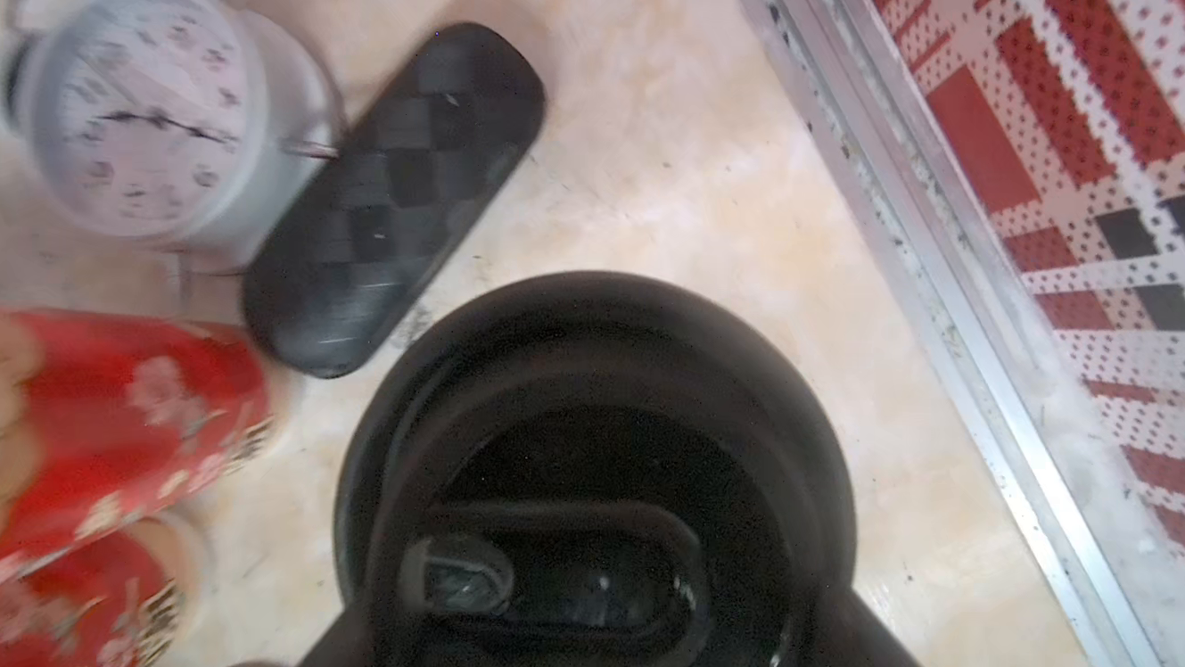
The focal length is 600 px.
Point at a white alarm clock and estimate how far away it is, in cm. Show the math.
Pixel: (168, 106)
Edges: (60, 211), (225, 2)
Span in the image = √((225 - 60)² + (211 - 2)²) = 266 px
Real span ≈ 10.3 cm
Distance = focal length × real span / span in the image = 600 × 10.3 / 266 = 23.2 cm
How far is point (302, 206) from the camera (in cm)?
24.9
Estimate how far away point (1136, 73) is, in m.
0.203
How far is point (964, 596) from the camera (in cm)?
25.5
